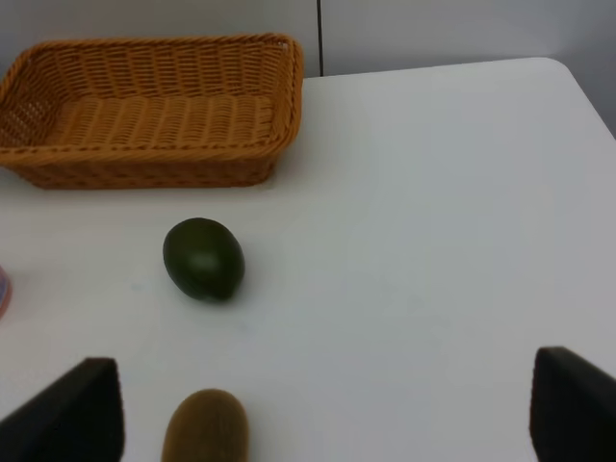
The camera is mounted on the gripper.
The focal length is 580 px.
the kiwi seen at column 206, row 428 forward distance from tips along the approach axis (cm):
17.9
the green fruit seen at column 201, row 258 horizontal side vs hand:
left
the green fruit seen at column 201, row 258 z distance from camera (cm):
43.0
the kiwi seen at column 206, row 428 side relative to gripper (left/right):
left
